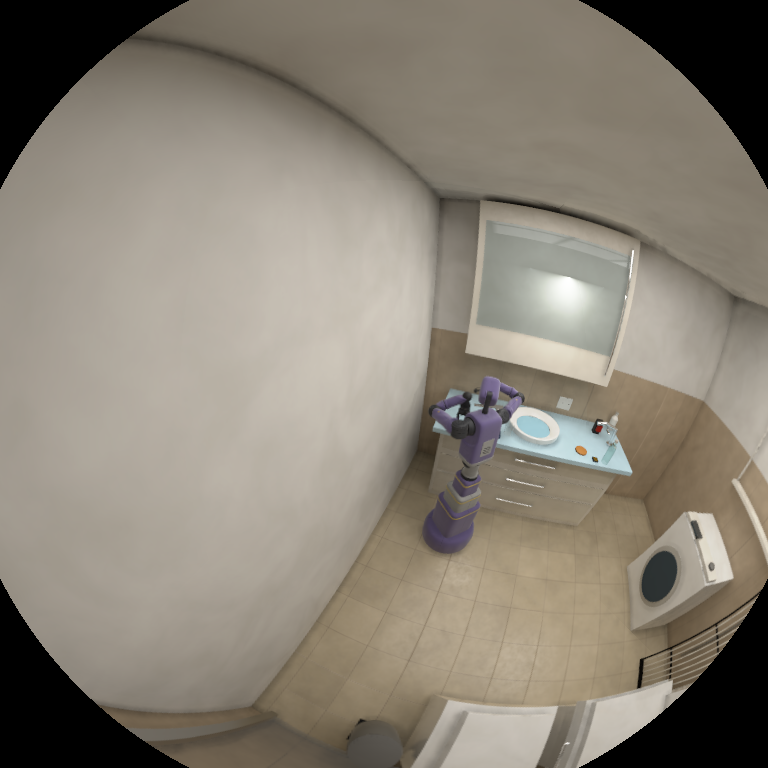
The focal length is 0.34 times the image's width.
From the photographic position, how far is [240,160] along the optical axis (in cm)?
34.7

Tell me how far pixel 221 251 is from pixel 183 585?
2.728 feet

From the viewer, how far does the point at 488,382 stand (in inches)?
53.40

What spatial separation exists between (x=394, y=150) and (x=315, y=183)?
0.609 metres

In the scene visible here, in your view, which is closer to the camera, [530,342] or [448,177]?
[448,177]

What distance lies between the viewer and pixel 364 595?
145.8cm

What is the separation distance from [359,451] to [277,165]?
4.175ft

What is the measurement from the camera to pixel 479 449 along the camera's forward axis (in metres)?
1.369

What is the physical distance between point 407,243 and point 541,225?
100.8cm

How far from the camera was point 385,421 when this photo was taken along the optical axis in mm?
1626

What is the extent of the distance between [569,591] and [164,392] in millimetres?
2734

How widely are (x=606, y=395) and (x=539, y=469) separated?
97.0 centimetres

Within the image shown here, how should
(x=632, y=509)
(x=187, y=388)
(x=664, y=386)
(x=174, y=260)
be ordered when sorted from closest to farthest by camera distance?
1. (x=174, y=260)
2. (x=187, y=388)
3. (x=664, y=386)
4. (x=632, y=509)

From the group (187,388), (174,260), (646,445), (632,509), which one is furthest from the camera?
(632,509)

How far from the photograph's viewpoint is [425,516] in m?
2.131

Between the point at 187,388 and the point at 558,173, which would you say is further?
the point at 558,173

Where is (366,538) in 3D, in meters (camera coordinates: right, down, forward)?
(-0.143, 1.265, 1.864)

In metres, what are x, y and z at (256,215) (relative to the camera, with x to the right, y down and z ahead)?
(-0.290, -0.383, 0.454)

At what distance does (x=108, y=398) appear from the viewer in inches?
10.12

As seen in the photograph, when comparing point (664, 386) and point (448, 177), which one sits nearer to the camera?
point (448, 177)

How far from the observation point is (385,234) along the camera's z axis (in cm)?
104.9

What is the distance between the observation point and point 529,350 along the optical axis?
5.775 ft

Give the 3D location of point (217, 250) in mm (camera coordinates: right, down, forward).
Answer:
(-337, -270, 401)
